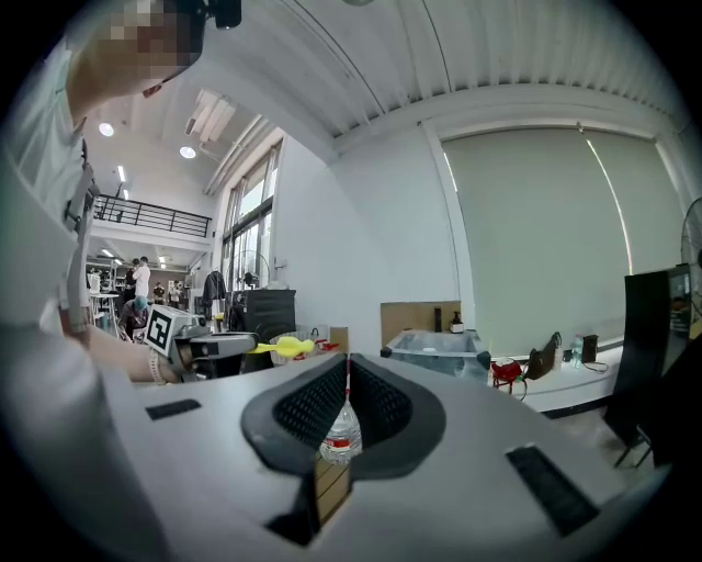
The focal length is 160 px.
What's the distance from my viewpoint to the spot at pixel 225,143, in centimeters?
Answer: Roughly 327.6cm.
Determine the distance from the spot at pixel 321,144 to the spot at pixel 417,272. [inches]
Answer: Around 67.8in, point to point.
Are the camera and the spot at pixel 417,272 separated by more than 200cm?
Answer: No
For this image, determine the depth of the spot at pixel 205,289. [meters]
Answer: Around 3.375m.
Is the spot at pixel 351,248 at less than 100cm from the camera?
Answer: No
